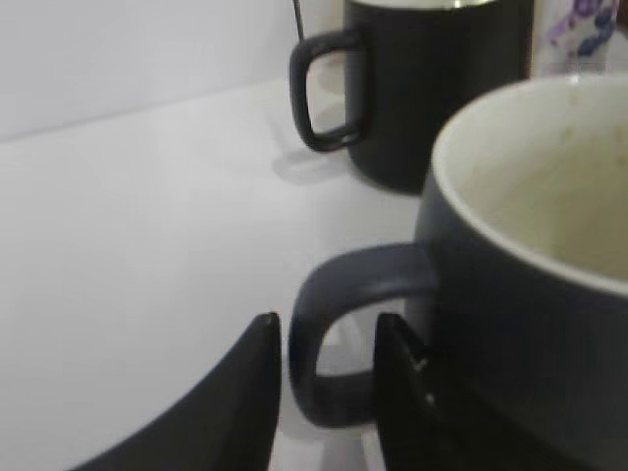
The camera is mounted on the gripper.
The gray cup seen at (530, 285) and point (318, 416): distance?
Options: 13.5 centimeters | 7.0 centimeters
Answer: 7.0 centimeters
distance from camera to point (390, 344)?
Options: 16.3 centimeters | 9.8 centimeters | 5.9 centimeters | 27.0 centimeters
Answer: 9.8 centimeters
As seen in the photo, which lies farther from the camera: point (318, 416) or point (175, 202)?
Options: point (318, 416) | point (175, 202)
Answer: point (175, 202)
